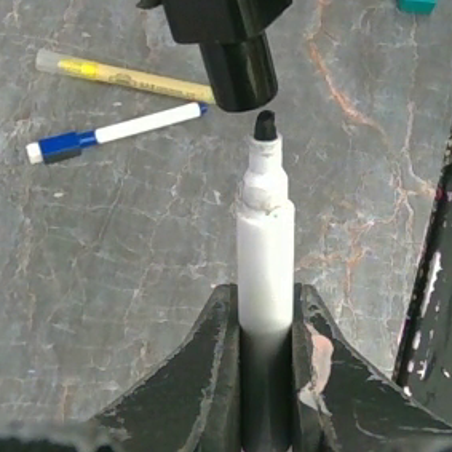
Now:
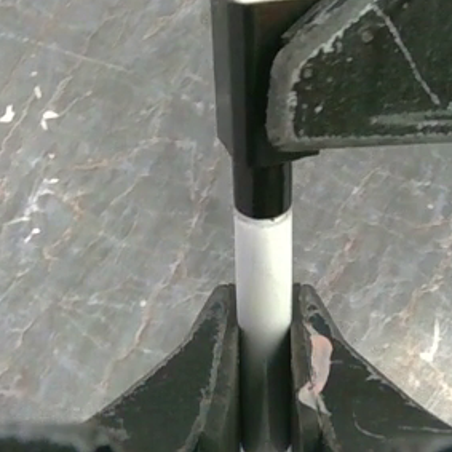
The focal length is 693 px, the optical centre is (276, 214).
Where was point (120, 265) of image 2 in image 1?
out of view
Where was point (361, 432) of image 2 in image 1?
on the gripper
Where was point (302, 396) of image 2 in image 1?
on the gripper
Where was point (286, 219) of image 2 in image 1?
moved
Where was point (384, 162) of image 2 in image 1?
[156, 255]
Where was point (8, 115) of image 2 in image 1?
out of view
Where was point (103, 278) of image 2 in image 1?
out of view
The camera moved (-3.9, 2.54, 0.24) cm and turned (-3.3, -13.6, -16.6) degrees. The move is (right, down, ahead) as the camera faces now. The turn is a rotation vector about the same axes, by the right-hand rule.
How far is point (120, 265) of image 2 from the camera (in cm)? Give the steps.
Same point in image 1: out of view, so can't triangulate
Estimated depth ≈ 38.8 cm
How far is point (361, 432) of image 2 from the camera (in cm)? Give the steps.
Same point in image 1: it moves with the camera, so can't triangulate
Estimated depth ≈ 7.5 cm
